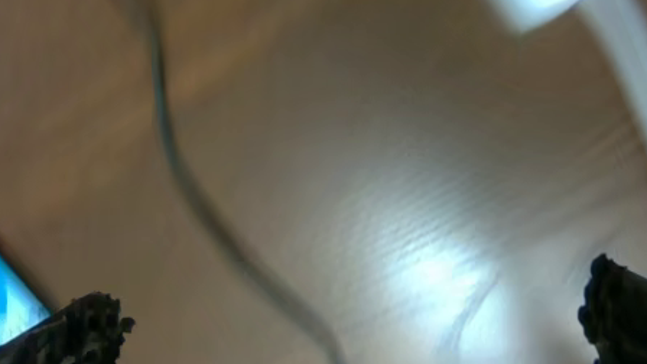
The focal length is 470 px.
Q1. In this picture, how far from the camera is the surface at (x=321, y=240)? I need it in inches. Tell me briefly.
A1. Looks like 11 inches.

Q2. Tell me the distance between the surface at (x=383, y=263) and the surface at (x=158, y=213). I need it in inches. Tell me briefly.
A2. Around 5 inches.

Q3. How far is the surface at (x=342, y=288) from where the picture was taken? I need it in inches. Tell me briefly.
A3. Estimated at 11 inches.

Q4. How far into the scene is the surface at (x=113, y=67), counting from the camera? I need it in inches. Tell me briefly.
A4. Its depth is about 10 inches.

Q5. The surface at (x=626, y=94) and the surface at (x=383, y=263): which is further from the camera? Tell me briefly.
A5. The surface at (x=383, y=263), I'd say.

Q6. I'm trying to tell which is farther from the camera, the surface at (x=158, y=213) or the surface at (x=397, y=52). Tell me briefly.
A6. I think the surface at (x=158, y=213).

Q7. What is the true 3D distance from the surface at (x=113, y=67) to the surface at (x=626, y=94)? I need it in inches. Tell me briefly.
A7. They're about 10 inches apart.

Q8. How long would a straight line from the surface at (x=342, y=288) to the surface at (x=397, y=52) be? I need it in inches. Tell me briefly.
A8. Looks like 5 inches.

